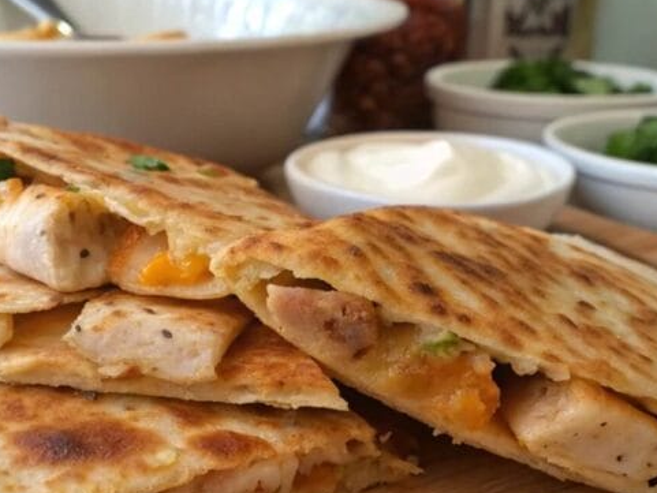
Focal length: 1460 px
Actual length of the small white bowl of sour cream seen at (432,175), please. 7.9 cm.
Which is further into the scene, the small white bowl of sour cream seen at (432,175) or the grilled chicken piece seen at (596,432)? The small white bowl of sour cream.
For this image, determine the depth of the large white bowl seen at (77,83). 39.3 cm.
